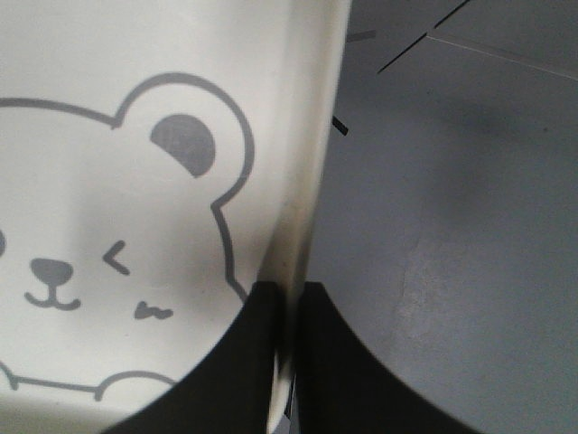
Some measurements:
From this vantage point, how far off is the spot at (120, 322)?
From the lens, the spot at (120, 322) is about 0.136 metres away.
For this photo, is the spot at (139, 310) or the spot at (338, 371) closer to the camera?
Looking at the spot at (139, 310) and the spot at (338, 371), the camera sits closer to the spot at (338, 371).
Which of the spot at (231, 183) or the spot at (260, 405) is the shorter distance from the camera?
From the camera's viewpoint, the closer of the spot at (231, 183) and the spot at (260, 405) is the spot at (260, 405).
camera to the spot at (291, 388) distance pls
The camera sees the spot at (291, 388) at a depth of 0.124 metres.
What's the camera depth reading for the spot at (356, 382)?
From the viewpoint of this photo, the spot at (356, 382) is 0.072 metres away.
